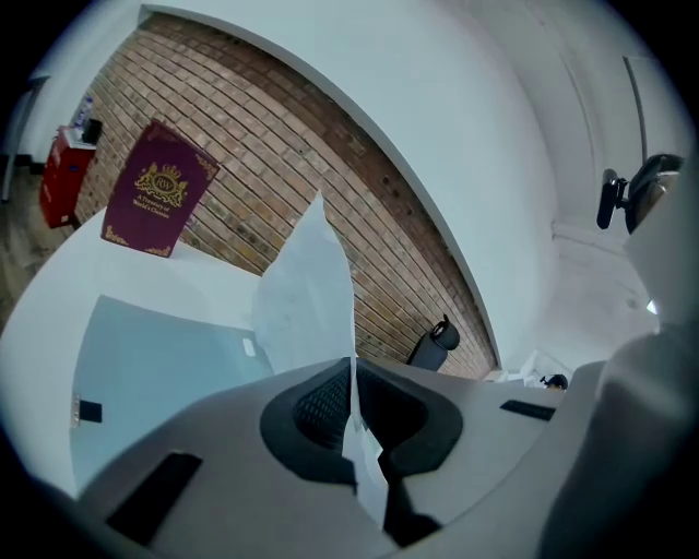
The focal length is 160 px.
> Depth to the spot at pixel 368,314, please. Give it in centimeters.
88.2cm
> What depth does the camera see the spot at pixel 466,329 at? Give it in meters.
1.234m
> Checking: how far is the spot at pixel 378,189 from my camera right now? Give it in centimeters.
67.0cm
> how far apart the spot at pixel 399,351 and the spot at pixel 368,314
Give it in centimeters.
42.8cm
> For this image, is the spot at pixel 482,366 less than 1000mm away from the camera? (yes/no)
no
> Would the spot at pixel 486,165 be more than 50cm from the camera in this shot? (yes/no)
yes
